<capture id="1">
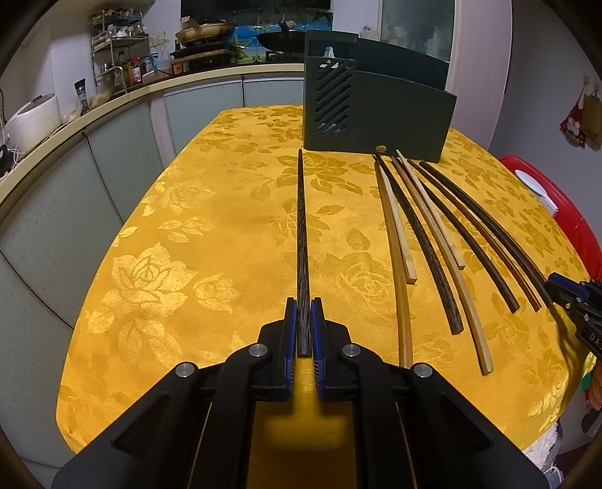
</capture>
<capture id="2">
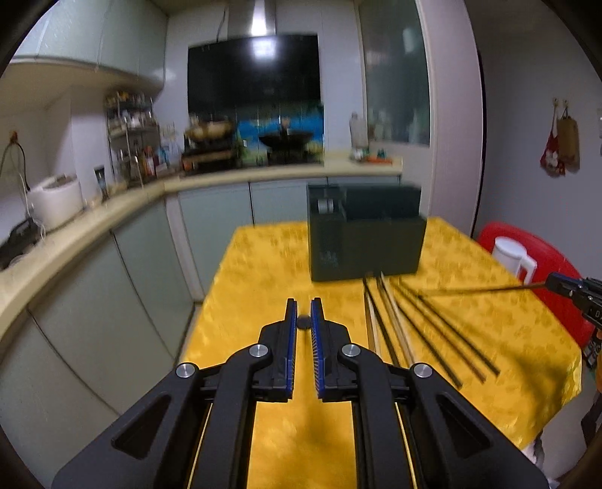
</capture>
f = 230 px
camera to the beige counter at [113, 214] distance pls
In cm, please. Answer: Its depth is about 58.6 cm.
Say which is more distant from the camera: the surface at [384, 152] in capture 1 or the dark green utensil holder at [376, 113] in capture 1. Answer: The surface at [384, 152] in capture 1 is the farther one.
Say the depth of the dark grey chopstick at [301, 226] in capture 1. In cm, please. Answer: Depth: 17.9 cm.
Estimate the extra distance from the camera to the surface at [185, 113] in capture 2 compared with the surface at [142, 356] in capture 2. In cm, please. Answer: Approximately 60.2 cm.
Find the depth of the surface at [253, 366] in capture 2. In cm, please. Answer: 6.6 cm from the camera.
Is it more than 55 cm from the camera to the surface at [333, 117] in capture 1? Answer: No.
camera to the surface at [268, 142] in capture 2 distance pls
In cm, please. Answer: About 114.0 cm.
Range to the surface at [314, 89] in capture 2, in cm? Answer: I'd say 119.7 cm.
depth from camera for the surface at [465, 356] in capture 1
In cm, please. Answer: 10.6 cm.
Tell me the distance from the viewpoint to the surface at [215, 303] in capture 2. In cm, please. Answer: It's roughly 37.1 cm from the lens.
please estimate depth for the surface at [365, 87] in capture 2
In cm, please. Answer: It's about 129.6 cm away.
